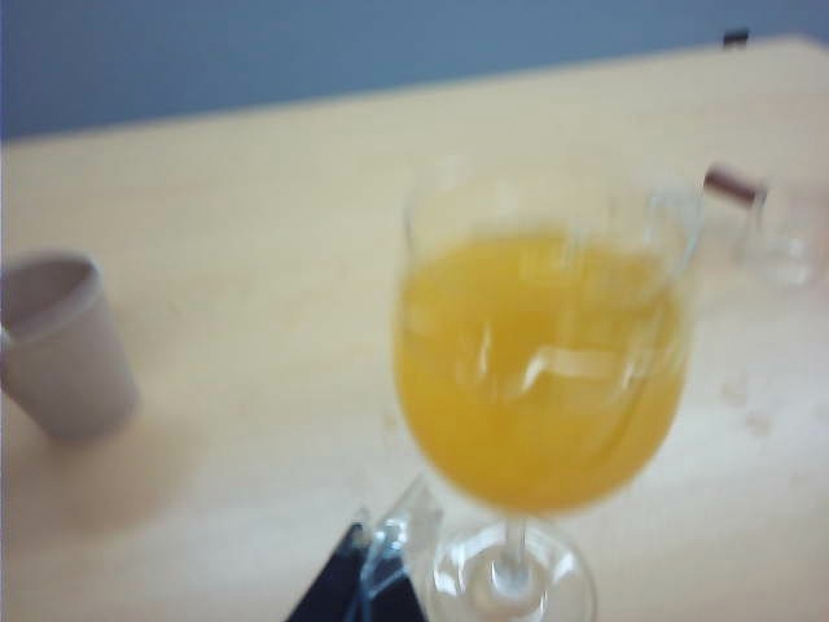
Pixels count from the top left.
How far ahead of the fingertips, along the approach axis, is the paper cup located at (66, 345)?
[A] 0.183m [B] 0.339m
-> A
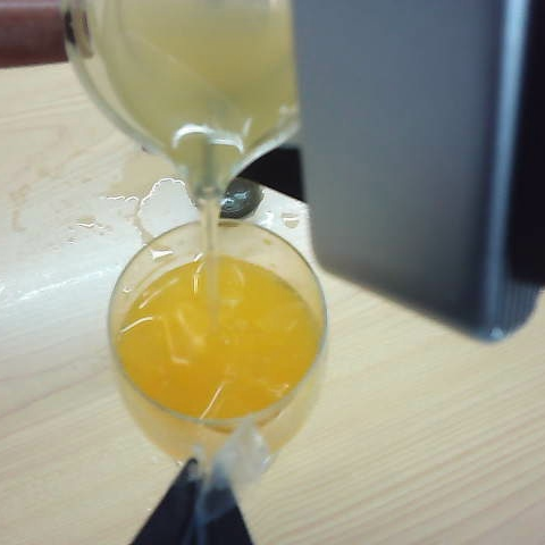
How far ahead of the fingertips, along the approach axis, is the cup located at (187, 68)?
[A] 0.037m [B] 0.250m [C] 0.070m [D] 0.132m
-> C
